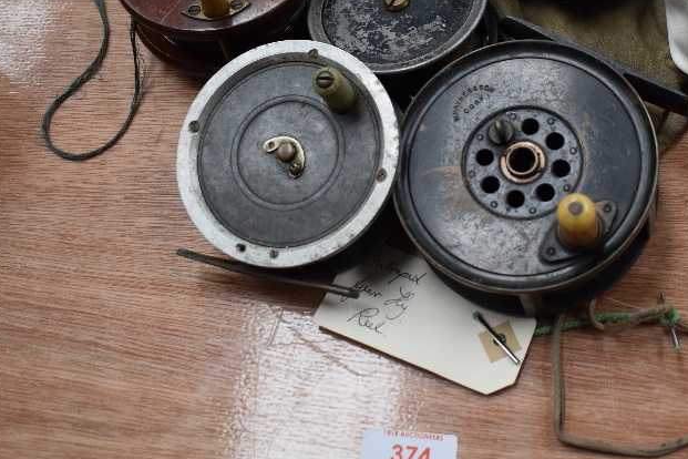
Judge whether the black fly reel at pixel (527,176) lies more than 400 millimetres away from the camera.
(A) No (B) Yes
B
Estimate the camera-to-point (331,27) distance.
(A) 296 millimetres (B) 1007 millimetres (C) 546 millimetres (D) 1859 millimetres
C
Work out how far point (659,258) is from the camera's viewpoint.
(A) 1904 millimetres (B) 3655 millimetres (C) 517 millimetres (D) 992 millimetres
C
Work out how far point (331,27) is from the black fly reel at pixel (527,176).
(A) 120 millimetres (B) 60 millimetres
A
